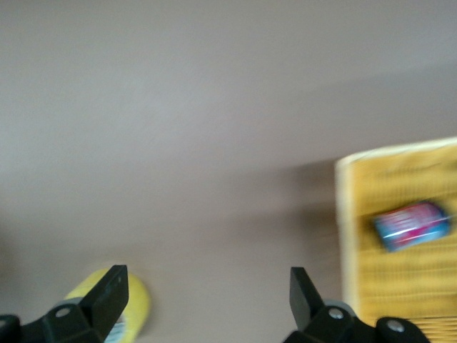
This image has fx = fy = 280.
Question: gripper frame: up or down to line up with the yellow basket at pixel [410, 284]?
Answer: Down

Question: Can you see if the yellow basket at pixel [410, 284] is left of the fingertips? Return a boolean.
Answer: False

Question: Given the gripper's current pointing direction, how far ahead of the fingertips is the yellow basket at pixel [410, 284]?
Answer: 7.9in

